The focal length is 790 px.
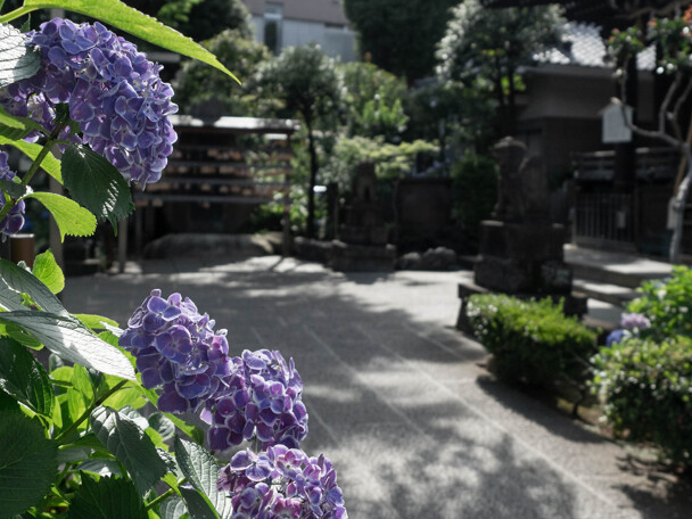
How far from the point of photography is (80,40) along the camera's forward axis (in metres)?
0.70

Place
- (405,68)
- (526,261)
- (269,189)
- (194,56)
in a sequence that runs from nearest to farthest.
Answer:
(194,56), (526,261), (269,189), (405,68)

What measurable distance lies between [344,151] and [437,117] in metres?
4.00

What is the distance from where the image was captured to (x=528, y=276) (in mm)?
7494

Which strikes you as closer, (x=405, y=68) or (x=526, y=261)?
(x=526, y=261)

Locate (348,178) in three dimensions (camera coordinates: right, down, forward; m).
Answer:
(0.05, -1.37, 13.25)

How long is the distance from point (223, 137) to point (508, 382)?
964 cm

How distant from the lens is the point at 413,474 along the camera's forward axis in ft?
13.2

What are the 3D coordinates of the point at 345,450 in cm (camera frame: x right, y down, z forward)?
(0, 100, 429)

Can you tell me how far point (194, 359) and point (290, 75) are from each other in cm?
1275

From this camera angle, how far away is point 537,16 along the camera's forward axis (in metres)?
15.8

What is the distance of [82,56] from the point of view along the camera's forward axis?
2.33 feet

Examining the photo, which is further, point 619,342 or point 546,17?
point 546,17

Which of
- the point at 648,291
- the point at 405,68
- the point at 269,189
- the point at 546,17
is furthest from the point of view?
the point at 405,68

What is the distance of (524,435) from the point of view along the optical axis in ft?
15.3

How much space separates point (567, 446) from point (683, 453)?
2.68ft

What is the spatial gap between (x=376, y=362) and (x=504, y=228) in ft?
7.35

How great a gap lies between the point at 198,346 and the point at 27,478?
253mm

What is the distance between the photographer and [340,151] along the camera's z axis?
1367 centimetres

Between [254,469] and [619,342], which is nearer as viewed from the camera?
[254,469]

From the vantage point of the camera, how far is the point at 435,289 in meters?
10.1

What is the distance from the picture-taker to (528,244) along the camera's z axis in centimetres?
752

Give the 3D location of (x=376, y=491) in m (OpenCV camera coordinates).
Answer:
(0.14, 1.07, 3.78)
